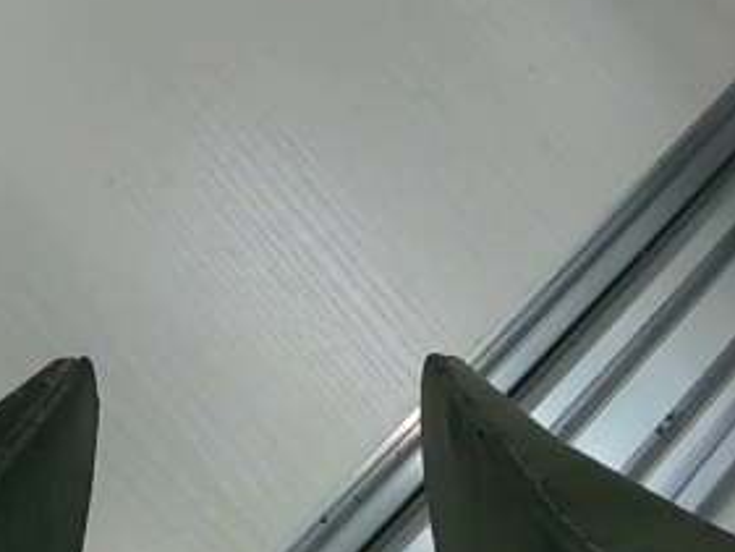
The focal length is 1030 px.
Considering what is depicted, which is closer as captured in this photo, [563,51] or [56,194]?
[56,194]

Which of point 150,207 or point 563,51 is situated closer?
point 150,207

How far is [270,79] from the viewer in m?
0.351

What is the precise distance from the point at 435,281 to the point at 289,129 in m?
0.074

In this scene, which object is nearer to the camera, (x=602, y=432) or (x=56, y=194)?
(x=56, y=194)

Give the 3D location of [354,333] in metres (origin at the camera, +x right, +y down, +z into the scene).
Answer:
(-0.005, 0.019, 0.350)

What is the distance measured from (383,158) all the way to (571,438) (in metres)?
0.120

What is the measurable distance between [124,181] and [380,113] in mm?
96

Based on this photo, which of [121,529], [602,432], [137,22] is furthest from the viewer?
[602,432]

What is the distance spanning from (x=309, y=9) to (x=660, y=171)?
0.494 feet

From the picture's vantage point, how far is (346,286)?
1.153 ft

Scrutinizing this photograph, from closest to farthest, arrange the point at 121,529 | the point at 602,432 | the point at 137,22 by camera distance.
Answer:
the point at 121,529 → the point at 137,22 → the point at 602,432

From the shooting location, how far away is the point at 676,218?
0.407m

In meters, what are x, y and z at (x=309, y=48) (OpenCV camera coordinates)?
(-0.021, -0.080, 0.358)

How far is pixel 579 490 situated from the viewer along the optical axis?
0.097m

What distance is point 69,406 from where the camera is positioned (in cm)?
12.6

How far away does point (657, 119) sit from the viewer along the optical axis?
410 millimetres

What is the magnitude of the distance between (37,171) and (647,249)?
0.228 metres

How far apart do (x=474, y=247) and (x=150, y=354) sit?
12.3 centimetres

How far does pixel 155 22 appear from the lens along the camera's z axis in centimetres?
33.8

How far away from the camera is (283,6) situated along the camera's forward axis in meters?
0.357

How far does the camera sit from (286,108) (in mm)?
352

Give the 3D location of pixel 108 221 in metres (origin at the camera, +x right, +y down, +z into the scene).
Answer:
(-0.084, -0.018, 0.324)
